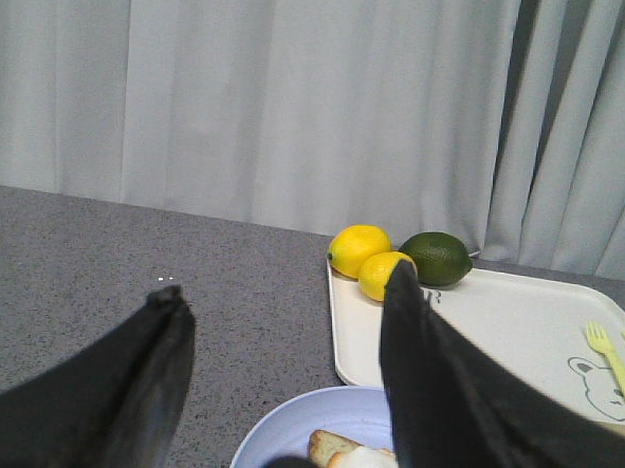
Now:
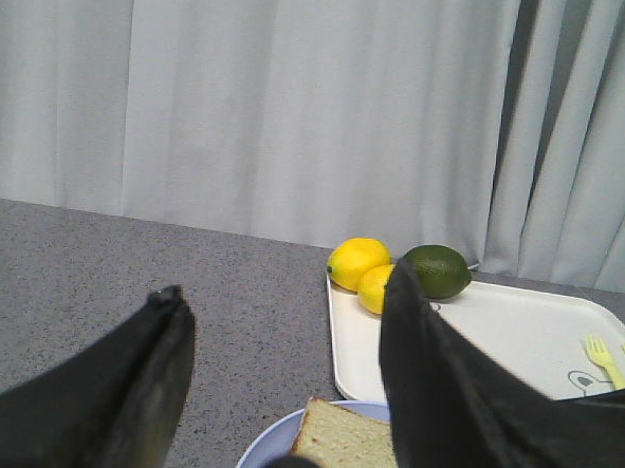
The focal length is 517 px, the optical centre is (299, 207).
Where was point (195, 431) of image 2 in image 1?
[195, 416]
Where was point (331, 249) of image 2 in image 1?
[332, 237]
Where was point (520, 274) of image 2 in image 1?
[521, 261]
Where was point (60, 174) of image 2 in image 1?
[60, 161]
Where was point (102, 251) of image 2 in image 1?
[102, 238]
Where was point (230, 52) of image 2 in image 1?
[230, 37]
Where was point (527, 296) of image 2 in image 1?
[527, 283]
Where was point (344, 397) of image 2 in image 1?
[344, 383]
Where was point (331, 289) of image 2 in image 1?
[332, 276]
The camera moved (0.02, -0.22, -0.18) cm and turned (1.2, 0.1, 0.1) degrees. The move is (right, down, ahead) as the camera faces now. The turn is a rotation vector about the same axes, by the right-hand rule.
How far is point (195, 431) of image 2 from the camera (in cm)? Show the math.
Same point in image 1: (195, 416)
Lens distortion: small
With the camera's turn undone = (195, 416) rotated by (-1.2, -0.1, -0.1) degrees = (194, 429)
Disparity in y = 429 - 431 = -2 px, too small to triangulate
Depth ≈ 40.9 cm
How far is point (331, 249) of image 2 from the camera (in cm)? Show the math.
Same point in image 1: (332, 237)
Lens distortion: small
With the camera's turn undone = (332, 237) rotated by (-1.2, -0.1, -0.1) degrees = (331, 248)
Disparity in y = 248 - 249 = -1 px, too small to triangulate
Depth ≈ 76.3 cm
